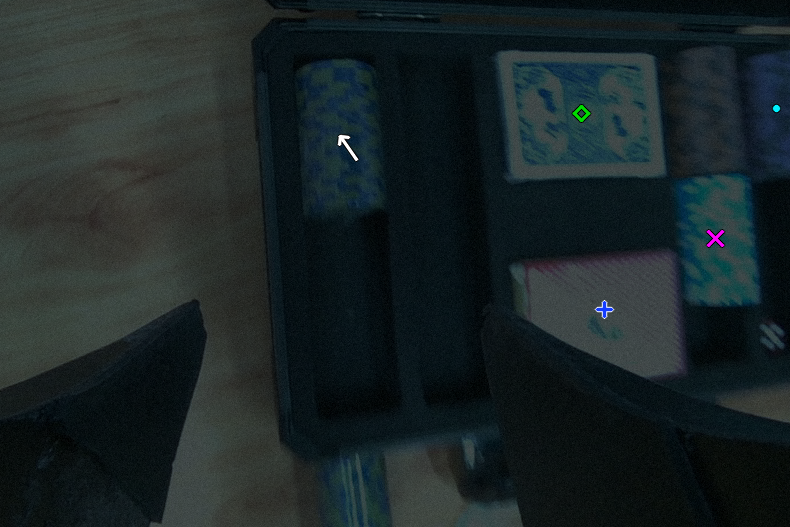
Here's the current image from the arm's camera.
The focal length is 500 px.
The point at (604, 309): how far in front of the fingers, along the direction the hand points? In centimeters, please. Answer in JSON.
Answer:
{"answer_cm": 5.7}
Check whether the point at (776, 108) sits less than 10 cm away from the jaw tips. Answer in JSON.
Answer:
{"answer": false}
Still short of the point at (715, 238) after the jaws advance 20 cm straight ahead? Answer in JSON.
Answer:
{"answer": false}
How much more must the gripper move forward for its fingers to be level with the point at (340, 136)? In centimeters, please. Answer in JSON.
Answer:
{"answer_cm": 9.9}
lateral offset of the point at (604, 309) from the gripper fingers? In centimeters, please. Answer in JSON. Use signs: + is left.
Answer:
{"left_cm": -13.1}
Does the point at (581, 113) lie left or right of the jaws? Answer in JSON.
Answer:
{"answer": "right"}
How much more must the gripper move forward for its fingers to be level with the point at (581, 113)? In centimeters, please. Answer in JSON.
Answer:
{"answer_cm": 13.8}
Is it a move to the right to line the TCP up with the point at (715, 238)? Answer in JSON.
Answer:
{"answer": true}
